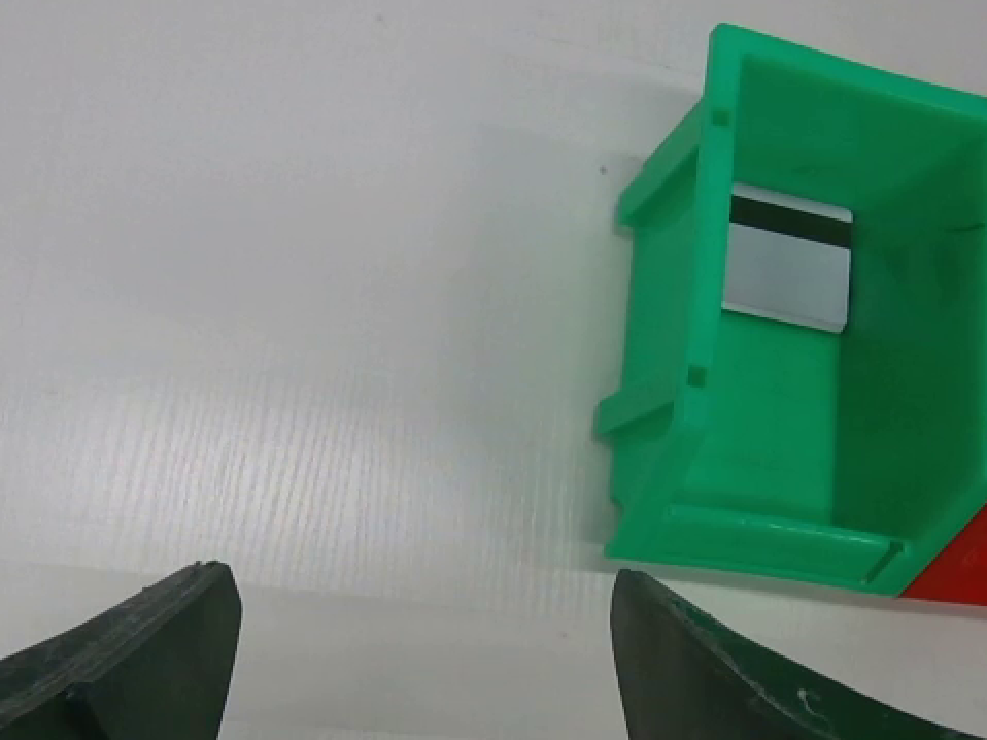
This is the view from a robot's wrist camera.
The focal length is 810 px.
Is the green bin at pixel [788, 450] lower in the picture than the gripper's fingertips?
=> no
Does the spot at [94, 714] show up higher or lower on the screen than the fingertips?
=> lower
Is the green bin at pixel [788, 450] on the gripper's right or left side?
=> right
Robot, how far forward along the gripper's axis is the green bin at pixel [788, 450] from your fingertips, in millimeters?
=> about 147 mm
